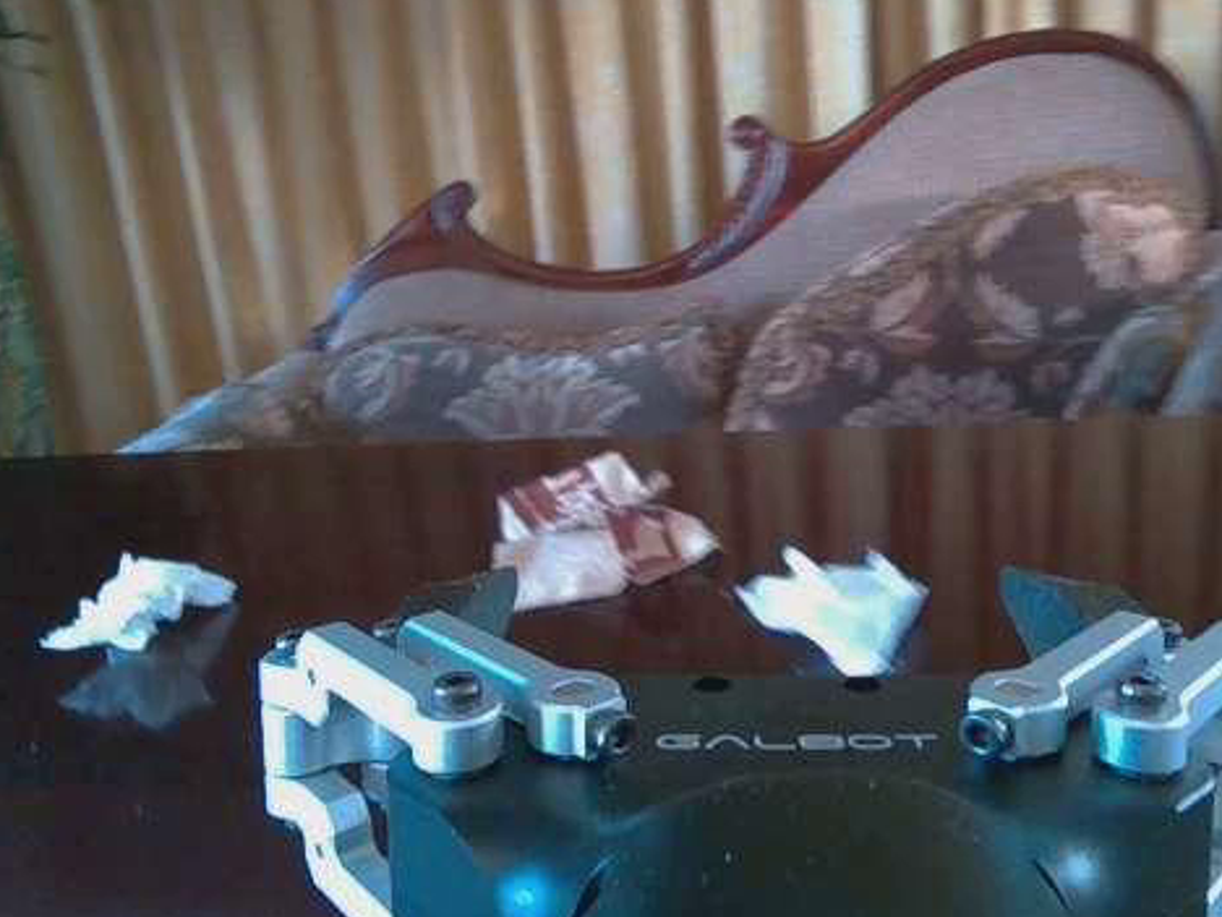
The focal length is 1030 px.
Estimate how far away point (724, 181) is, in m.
2.397
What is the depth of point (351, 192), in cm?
252.5
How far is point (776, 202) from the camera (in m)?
1.886
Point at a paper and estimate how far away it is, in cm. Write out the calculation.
Pixel: (152, 591)
Edges: (115, 573), (150, 637)
Size in the image = √((150 − 115)² + (637 − 573)²) = 73 px
Real size ≈ 3.7 cm
Distance = focal length × real size ÷ size in the image = 1030 × 3.7 ÷ 73 = 52.2 cm
